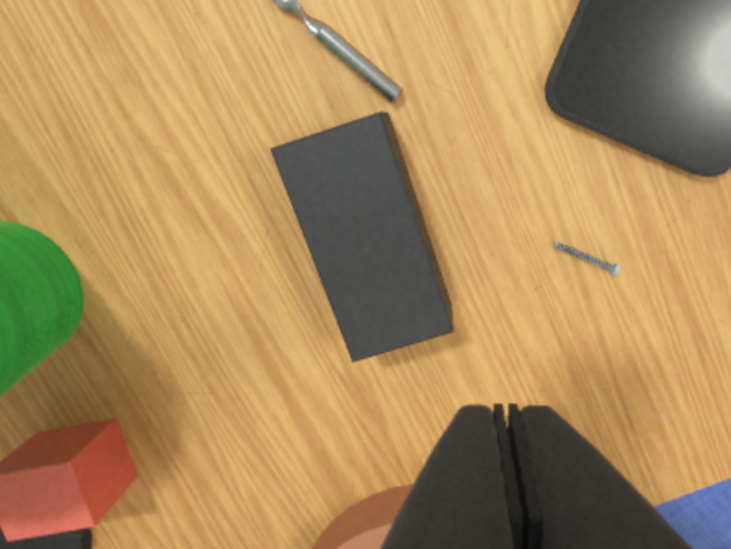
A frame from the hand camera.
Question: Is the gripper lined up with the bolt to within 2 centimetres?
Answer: No.

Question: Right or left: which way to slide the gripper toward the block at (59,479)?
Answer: Left.

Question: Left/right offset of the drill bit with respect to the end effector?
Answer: Left by 5.6 centimetres.

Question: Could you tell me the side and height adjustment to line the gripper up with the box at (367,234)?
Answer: Left by 3.7 centimetres, then up by 2.1 centimetres.

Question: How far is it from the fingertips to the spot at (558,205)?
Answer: About 12.8 centimetres.

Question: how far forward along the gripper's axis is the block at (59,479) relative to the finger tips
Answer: About 8.3 centimetres.

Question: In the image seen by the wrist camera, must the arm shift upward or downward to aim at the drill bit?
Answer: Up.

